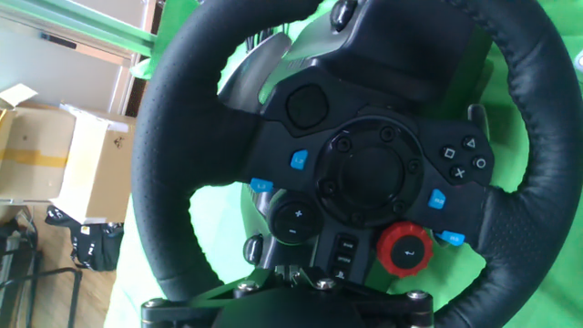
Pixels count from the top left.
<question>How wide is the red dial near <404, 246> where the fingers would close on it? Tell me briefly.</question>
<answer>The span of the red dial near <404, 246> from edge to edge is 35 mm.</answer>
